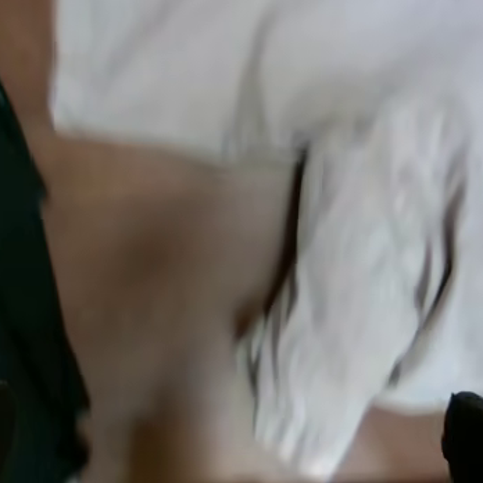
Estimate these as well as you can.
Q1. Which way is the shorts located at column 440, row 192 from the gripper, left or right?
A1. Right.

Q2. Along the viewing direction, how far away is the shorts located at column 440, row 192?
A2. Approximately 0.399 meters.

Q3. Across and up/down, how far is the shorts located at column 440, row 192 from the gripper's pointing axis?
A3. 0.184 meters right, then 0.058 meters down.

